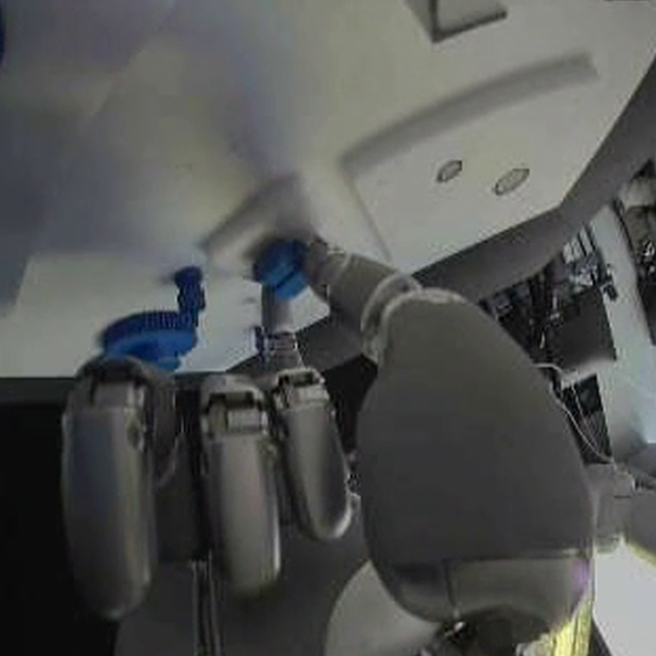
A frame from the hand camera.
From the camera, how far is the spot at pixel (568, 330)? 1008 mm.
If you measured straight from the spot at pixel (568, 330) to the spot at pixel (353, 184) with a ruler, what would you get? 1412 mm.
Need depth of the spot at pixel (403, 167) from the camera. 103 mm.
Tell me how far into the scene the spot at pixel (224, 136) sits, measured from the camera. 77 mm.
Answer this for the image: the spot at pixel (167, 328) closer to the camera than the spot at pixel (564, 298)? Yes.
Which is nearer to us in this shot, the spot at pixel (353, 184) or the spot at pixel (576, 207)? The spot at pixel (353, 184).
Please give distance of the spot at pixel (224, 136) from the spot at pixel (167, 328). 106 mm.
